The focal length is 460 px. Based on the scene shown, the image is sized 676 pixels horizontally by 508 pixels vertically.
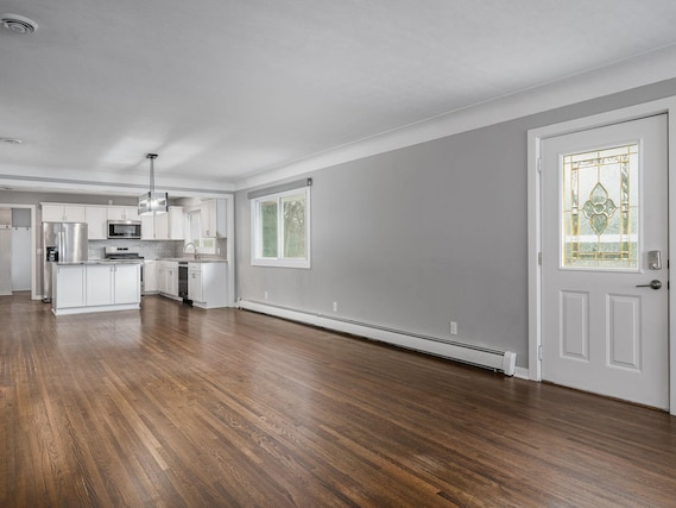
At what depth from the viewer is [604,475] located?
2240 millimetres

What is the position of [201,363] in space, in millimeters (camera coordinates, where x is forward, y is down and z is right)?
(4434, 1062, -1329)

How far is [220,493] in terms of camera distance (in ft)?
6.77

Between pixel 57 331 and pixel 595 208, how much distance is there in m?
6.51

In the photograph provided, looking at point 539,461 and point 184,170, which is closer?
point 539,461

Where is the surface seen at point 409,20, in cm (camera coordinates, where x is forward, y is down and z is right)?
(259, -131, 40)

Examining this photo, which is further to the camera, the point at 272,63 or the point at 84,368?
the point at 84,368

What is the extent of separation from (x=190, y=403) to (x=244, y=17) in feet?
8.36

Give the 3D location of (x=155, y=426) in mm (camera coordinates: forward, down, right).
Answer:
(2854, 1079, -1146)

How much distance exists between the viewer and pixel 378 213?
18.0 ft

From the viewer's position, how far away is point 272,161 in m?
6.77

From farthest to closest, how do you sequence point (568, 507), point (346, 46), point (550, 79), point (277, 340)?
point (277, 340) > point (550, 79) > point (346, 46) > point (568, 507)

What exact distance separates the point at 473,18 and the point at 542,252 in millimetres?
2046

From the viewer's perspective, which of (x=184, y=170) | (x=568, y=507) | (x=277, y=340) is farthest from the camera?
(x=184, y=170)

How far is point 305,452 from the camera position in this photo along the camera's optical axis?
248 cm

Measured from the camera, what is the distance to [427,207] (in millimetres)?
4844

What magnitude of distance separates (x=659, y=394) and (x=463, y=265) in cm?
183

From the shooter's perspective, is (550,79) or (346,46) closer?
(346,46)

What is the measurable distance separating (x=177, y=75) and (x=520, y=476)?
335 cm

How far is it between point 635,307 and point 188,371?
143 inches

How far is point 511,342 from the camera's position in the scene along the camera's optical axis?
160 inches

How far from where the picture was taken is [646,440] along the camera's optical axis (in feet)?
8.68

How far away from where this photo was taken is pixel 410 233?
503 centimetres
